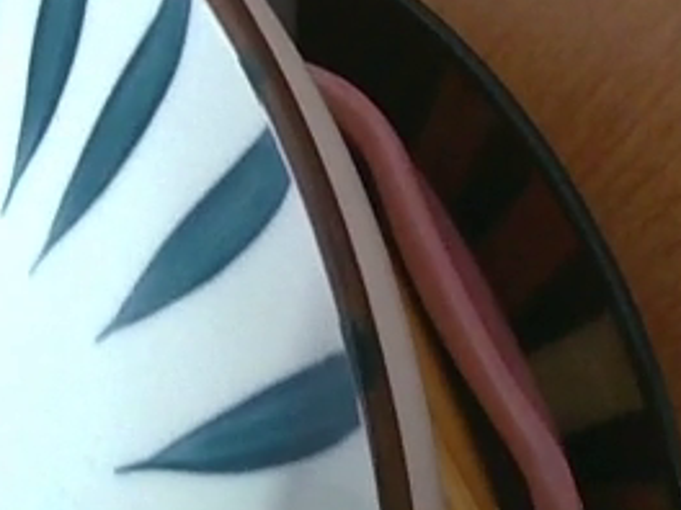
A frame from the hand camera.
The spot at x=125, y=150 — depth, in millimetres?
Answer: 120 millimetres
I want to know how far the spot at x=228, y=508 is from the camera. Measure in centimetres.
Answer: 11 centimetres
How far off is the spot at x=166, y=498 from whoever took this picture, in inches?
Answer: 5 inches
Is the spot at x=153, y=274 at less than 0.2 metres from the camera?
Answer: yes
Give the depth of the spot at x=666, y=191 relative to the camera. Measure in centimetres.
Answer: 14 centimetres
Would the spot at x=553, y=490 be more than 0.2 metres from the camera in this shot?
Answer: no
